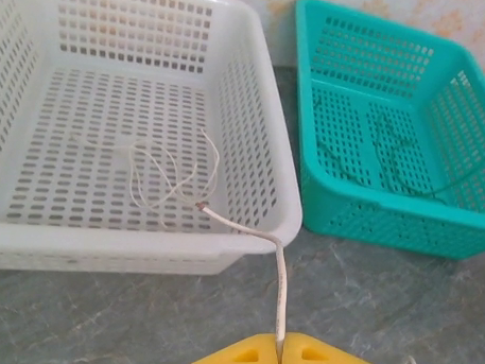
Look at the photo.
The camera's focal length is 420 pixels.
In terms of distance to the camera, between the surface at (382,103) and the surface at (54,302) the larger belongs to the surface at (382,103).
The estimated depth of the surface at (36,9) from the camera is 0.461m.
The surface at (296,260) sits 0.397m from the camera.
